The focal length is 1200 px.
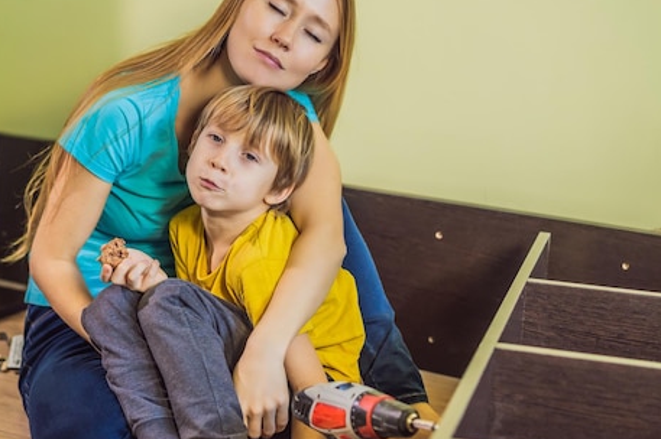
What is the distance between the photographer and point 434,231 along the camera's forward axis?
239 centimetres

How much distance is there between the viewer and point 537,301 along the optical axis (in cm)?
180

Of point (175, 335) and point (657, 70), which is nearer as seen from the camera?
point (175, 335)

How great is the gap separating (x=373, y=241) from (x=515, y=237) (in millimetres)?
309

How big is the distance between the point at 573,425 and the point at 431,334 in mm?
1029

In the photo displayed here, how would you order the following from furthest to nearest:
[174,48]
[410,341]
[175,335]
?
[410,341], [174,48], [175,335]

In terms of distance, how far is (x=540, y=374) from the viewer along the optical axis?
1.42 meters

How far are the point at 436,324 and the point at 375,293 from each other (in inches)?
11.1

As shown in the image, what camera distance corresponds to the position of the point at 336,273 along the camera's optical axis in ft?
6.41

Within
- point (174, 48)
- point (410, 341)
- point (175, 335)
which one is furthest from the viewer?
point (410, 341)

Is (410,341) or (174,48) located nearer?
(174,48)

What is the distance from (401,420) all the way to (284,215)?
1.94 feet

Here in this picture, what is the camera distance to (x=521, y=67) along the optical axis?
7.50ft

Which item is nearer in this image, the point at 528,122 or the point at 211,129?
the point at 211,129

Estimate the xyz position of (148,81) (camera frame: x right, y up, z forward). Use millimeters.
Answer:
(-313, 237, 2053)

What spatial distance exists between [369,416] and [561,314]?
0.43 meters

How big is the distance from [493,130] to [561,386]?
1.00 metres

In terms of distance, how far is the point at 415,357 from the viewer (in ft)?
8.14

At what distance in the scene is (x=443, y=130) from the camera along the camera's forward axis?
238 centimetres

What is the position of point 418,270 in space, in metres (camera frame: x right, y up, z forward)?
(0.18, -0.10, 2.43)

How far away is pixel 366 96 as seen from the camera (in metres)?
2.43

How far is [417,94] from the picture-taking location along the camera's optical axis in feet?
7.83

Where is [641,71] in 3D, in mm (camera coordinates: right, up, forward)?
(574, 273, 2203)
